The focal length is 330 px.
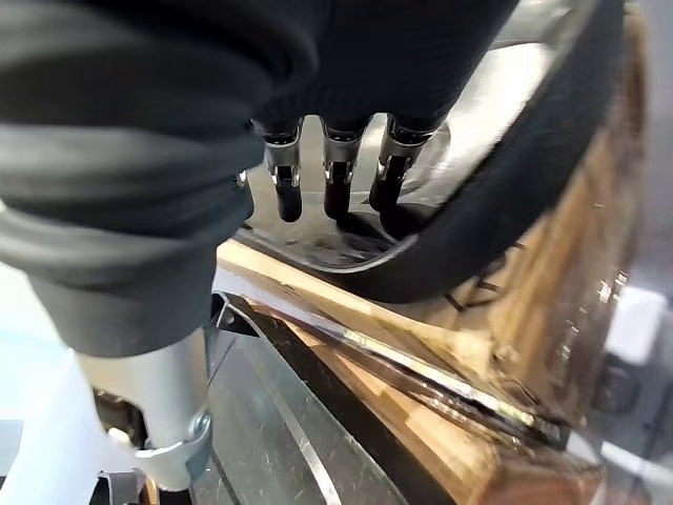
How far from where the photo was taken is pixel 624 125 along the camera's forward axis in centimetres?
16.1

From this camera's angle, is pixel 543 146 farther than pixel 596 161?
No

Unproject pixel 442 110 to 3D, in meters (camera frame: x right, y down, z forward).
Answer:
(0.032, -0.042, 0.088)

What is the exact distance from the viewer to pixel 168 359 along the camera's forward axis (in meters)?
0.069

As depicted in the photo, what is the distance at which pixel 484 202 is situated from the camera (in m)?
0.104

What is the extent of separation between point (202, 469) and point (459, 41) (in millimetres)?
117

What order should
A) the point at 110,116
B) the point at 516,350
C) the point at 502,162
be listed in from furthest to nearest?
the point at 516,350 > the point at 502,162 > the point at 110,116

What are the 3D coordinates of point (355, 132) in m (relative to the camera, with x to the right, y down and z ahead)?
(0.013, -0.050, 0.121)

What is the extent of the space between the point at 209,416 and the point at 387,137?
0.106m

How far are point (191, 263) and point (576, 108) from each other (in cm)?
11.8

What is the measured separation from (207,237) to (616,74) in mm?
133

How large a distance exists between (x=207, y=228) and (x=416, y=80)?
0.056 m

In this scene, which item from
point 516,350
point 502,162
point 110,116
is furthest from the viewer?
point 516,350

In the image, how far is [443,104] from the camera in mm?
84

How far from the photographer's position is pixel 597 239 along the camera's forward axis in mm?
174

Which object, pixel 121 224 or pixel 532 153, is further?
pixel 532 153

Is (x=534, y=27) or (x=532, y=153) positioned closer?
(x=532, y=153)

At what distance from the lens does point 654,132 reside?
196mm

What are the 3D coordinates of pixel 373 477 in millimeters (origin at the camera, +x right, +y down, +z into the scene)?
(24, 92, 148)

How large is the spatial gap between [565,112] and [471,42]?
0.055 meters

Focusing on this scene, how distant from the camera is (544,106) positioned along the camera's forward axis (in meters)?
0.093

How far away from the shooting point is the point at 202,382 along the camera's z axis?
0.260ft

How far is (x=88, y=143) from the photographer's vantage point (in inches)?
1.71
